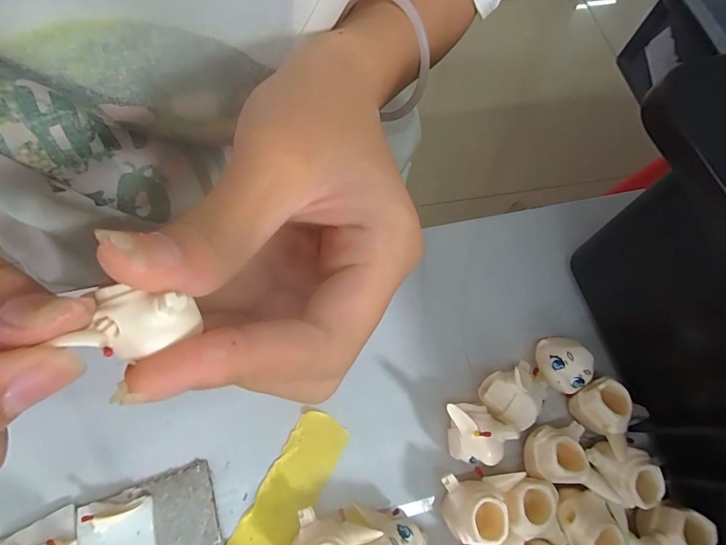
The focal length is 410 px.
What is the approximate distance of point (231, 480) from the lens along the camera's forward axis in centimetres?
14.4

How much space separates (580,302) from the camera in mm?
175

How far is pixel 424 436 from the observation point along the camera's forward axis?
0.15 meters

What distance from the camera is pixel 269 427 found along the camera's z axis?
15.1 cm

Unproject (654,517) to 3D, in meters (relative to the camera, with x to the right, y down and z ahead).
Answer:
(0.097, 0.082, 0.135)

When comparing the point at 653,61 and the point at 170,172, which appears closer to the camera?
the point at 170,172

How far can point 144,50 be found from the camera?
0.18 m

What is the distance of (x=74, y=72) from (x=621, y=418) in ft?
0.83

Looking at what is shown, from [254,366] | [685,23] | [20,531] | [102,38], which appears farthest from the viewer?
[685,23]

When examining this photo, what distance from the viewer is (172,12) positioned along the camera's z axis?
0.552ft

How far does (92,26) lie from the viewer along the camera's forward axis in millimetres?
165

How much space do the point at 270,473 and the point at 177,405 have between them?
43 millimetres

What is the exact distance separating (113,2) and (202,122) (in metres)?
0.06

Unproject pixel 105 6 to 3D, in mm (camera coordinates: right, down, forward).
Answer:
(-102, -106, 161)

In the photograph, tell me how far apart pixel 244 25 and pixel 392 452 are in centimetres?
18.5

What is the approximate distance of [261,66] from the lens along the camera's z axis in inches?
7.40

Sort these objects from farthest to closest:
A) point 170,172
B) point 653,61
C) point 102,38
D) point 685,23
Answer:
point 653,61, point 685,23, point 170,172, point 102,38

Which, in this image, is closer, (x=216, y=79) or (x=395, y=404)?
(x=395, y=404)

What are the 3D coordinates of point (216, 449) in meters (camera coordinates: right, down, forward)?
(-0.053, 0.064, 0.148)

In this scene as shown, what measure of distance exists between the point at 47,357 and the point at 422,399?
0.12 meters

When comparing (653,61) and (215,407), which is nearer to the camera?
(215,407)

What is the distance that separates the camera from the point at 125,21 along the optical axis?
0.17 m

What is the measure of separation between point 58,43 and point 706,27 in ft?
2.06
